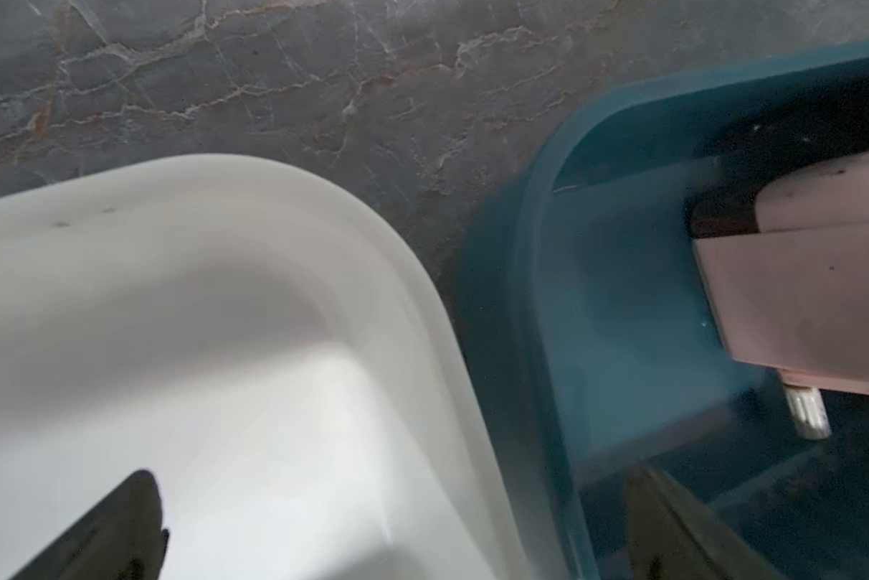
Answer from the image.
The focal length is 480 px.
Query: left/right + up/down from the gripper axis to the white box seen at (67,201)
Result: 0.057 metres to the left and 0.053 metres up.
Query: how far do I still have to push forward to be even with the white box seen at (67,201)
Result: Approx. 0.017 metres.
